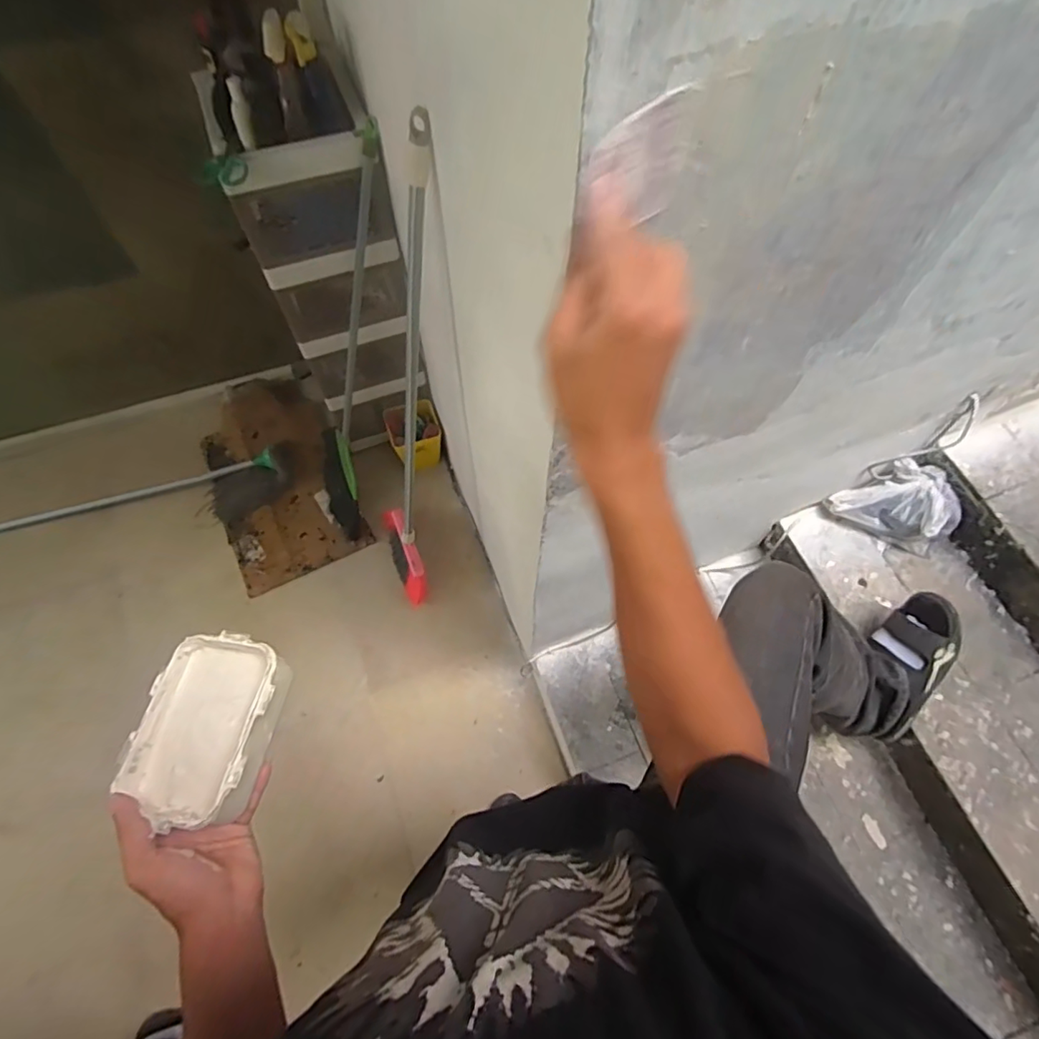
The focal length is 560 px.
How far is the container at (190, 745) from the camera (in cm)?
45.3
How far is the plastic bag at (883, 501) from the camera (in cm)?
111.9
